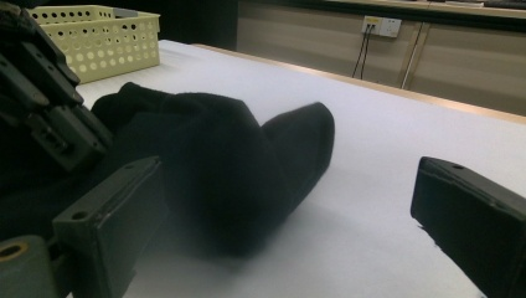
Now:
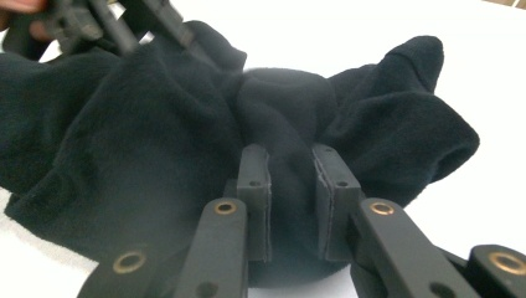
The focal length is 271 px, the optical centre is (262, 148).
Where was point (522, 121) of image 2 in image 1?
[411, 176]
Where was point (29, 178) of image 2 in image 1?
out of view
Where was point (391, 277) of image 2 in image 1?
on the gripper
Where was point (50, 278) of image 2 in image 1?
out of view
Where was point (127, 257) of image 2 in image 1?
on the gripper
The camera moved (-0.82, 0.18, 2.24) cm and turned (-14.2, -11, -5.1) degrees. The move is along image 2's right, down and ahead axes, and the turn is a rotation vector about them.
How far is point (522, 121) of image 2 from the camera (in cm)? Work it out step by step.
In image 1: (411, 176)
Lens distortion: small
Without the rotation = (411, 176) rotated by (14.2, 11, 5.1) degrees = (487, 125)
Shift in x = 487 - 522 = -35 px
Pixels from centre = 487 - 262 = 225 px
Depth = (focal length · move right - pixels from centre · move ahead) / shift = (271 · (-0.82) - 225 · 2.24) / (-35) = (-222.22 - 504) / (-35) = -726.22 / (-35) = 20.7 cm
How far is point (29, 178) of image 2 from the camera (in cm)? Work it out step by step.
In image 1: out of view, so can't triangulate
Depth ≈ 12.4 cm
